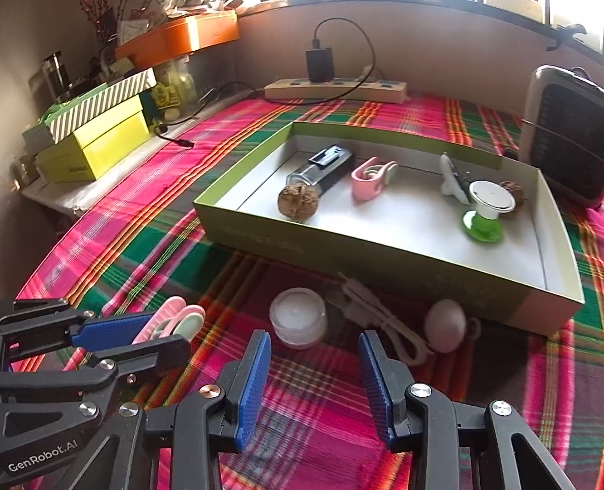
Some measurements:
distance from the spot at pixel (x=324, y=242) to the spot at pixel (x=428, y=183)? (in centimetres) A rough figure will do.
approx. 13 centimetres
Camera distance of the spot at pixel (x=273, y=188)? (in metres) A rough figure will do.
approx. 0.24 metres
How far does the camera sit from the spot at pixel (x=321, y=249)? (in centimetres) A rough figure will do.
approx. 15 centimetres
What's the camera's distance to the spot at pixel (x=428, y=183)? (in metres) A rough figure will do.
approx. 0.22 metres
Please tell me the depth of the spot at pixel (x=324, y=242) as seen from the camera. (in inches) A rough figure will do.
approx. 6 inches
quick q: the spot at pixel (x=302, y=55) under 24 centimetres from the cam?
no
